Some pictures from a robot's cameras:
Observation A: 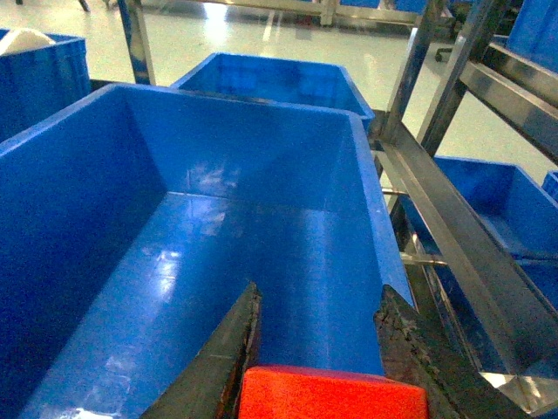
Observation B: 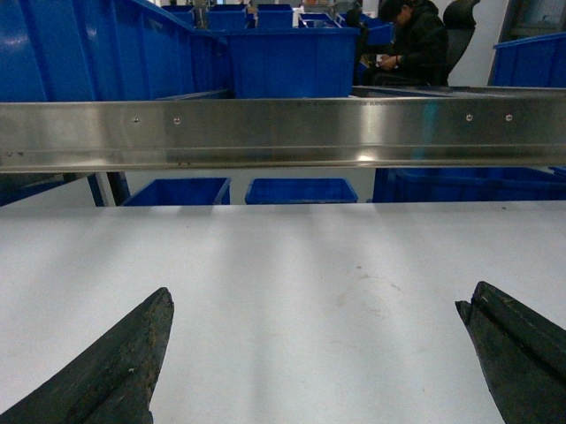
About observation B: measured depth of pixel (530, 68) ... 111.1 cm.
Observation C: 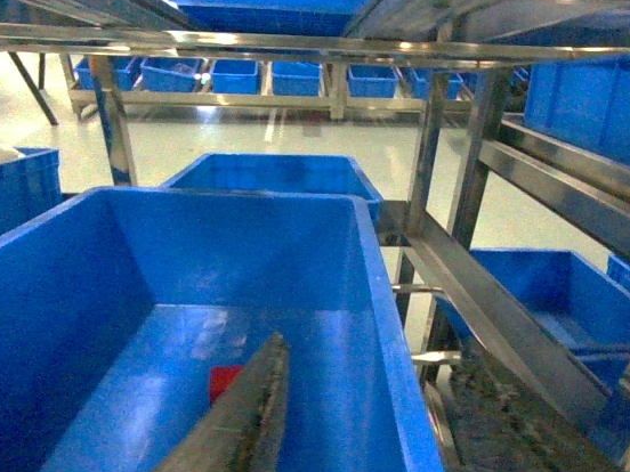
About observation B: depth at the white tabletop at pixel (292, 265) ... 46.3 cm.
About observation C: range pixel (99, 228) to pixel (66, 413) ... 22.7 cm.
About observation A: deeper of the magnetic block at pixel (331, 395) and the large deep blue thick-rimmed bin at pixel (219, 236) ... The large deep blue thick-rimmed bin.
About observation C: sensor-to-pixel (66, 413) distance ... 44.9 cm.
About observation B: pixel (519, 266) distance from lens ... 46.0 cm.
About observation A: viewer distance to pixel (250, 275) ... 45.4 cm.
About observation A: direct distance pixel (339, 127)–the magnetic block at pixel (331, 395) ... 47.2 cm.
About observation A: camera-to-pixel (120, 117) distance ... 49.3 cm.
